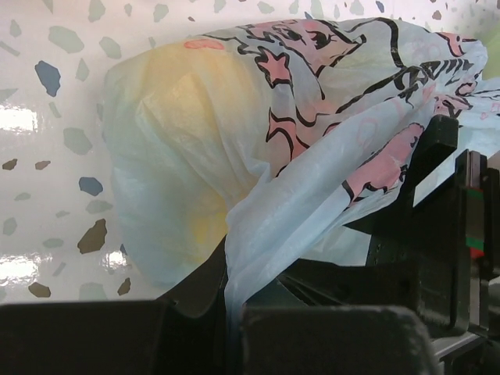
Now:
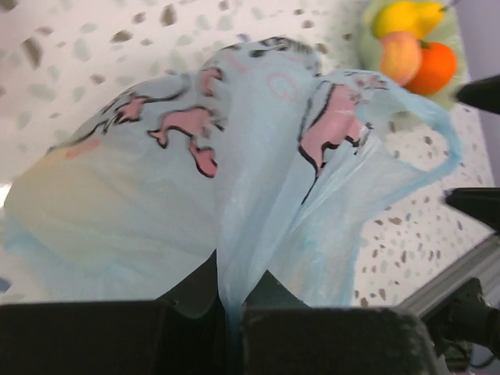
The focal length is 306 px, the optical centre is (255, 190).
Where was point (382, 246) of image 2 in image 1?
hidden
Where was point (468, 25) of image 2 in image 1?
out of view
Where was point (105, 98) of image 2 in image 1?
[242, 19]
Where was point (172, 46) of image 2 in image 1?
out of view
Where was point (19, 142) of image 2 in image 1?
[150, 35]
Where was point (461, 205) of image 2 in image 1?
moved
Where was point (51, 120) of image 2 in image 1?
[186, 23]
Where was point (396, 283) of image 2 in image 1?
hidden
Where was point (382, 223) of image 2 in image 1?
hidden
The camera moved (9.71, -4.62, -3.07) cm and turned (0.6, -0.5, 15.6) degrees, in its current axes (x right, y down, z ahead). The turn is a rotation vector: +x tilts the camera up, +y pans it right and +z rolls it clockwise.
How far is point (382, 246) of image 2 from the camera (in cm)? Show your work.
In image 1: hidden, so can't triangulate
Depth: about 46.1 cm
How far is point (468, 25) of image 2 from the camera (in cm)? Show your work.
In image 1: out of view, so can't triangulate
Depth: about 64.1 cm
